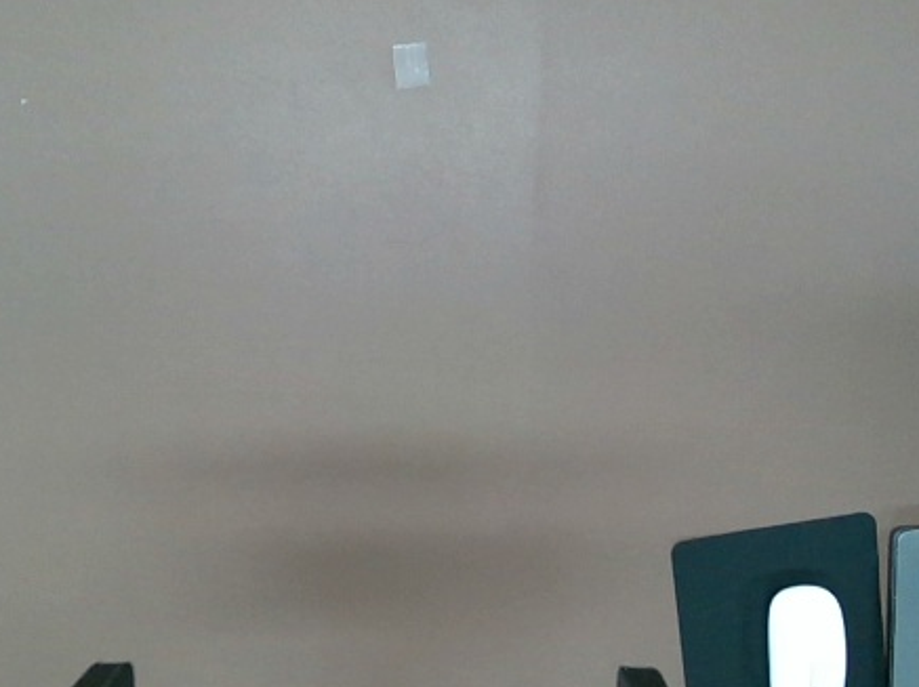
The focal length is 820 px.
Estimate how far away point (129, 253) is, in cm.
60.1
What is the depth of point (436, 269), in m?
0.604
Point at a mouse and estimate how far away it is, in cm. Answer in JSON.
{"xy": [808, 639], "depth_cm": 63.1}
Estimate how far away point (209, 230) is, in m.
0.599
